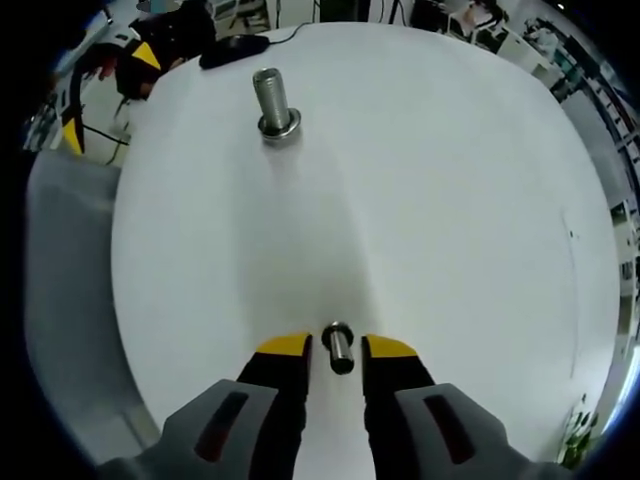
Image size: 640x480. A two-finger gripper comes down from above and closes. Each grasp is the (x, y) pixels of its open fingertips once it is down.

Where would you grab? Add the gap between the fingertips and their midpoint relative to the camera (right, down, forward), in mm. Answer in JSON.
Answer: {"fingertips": [[238, 123], [307, 91]], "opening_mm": 58, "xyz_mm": [-39, -102, 128]}

